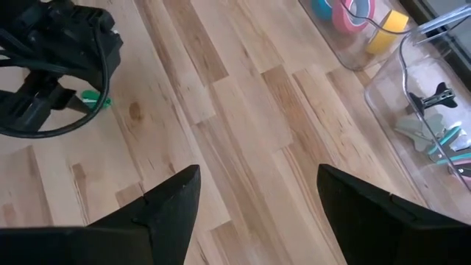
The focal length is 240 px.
The remaining forward travel before the fingers are even with the yellow tape roll at pixel column 394, row 21 is 10.3 inches.
The gripper is lined up with the yellow tape roll at pixel column 394, row 21 once it moves 7.9 inches right and 3.3 inches up.
